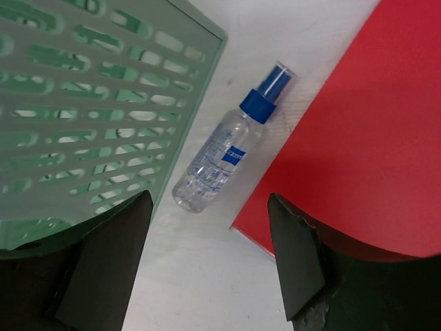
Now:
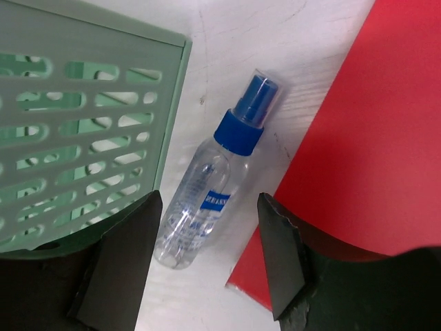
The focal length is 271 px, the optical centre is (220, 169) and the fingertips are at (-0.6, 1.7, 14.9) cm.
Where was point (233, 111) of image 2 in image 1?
[256, 89]
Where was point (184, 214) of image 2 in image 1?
[207, 165]
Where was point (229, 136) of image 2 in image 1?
[251, 106]
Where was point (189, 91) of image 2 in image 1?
[220, 74]
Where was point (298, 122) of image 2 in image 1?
[299, 105]
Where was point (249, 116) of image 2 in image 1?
[269, 94]
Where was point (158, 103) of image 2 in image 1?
[197, 78]
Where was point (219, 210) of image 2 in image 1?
[235, 164]
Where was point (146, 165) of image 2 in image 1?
[177, 127]
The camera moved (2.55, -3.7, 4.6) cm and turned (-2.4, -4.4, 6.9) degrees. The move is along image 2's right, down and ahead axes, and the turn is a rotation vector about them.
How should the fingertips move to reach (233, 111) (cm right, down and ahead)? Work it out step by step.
Same point in image 1: (256, 89)
Lens distortion: small
With the camera's turn undone = (256, 89) rotated by (2.4, 4.4, -6.9) degrees = (267, 70)
Shift in y = 70 - 111 = -41 px
Pixels from centre = 70 - 169 = -99 px
Depth = (focal length · move down - pixels from centre · move ahead) / shift = (271 · (-3.7) - (-99) · 4.6) / (-41) = (-1002.7 - (-455.4)) / (-41) = -547.3 / (-41) = 13.3 cm
Right of the camera = (x - centre x) · depth / focal length = (233 - 220) · 13.3 / 271 = 0.6 cm
Down from the camera = (y - centre y) · depth / focal length = (111 - 169) · 13.3 / 271 = -2.8 cm
From the fingertips = (right, down, depth) - fingertips = (0.6, -2.8, 13.3) - (-0.6, 1.7, 14.9) = (1.2, -4.5, -1.6) cm
Between the fingers? no
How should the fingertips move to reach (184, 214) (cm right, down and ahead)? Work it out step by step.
Same point in image 1: (207, 165)
Lens distortion: small
With the camera's turn undone = (207, 165) rotated by (2.4, 4.4, -6.9) degrees = (227, 154)
Shift in y = 154 - 214 = -60 px
Pixels from centre = 154 - 169 = -15 px
Depth = (focal length · move down - pixels from centre · move ahead) / shift = (271 · (-3.7) - (-15) · 4.6) / (-60) = (-1002.7 - (-69)) / (-60) = -933.7 / (-60) = 15.6 cm
Right of the camera = (x - centre x) · depth / focal length = (184 - 220) · 15.6 / 271 = -2.1 cm
Down from the camera = (y - centre y) · depth / focal length = (214 - 169) · 15.6 / 271 = 2.6 cm
From the fingertips = (right, down, depth) - fingertips = (-2.1, 2.6, 15.6) - (-0.6, 1.7, 14.9) = (-1.5, 0.9, 0.7) cm
Between the fingers? maybe
